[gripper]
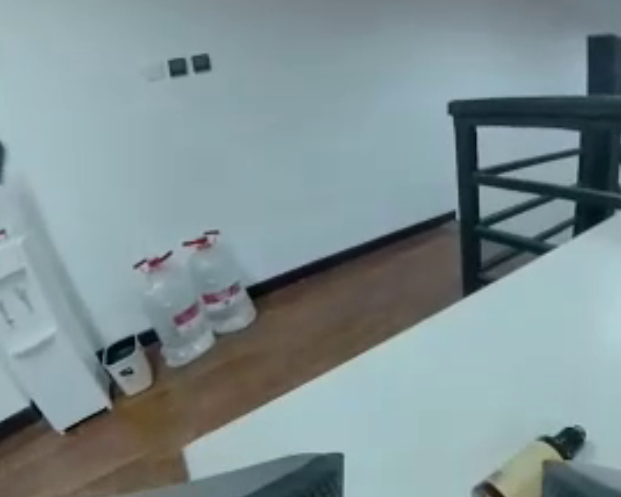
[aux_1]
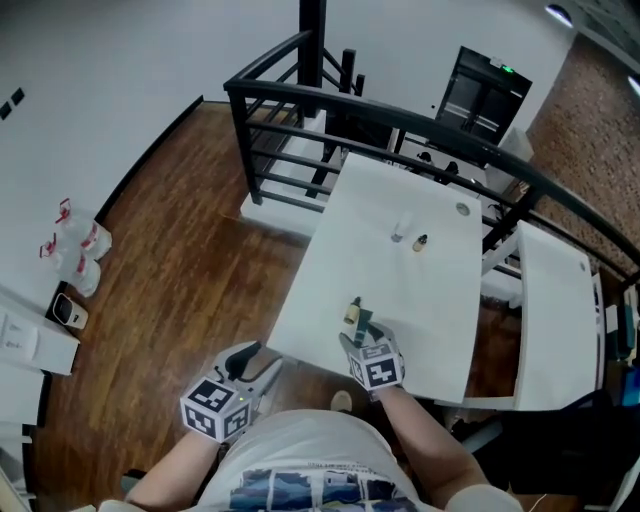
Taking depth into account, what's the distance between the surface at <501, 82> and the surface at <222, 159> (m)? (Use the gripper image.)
2.36

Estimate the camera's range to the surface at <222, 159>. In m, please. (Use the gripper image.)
2.09

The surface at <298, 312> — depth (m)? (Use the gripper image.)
2.05

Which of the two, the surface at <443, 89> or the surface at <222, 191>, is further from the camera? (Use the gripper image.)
surface at <443, 89>

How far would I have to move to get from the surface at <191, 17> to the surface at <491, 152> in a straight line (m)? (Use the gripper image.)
2.37

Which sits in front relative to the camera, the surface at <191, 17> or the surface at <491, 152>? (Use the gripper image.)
surface at <191, 17>

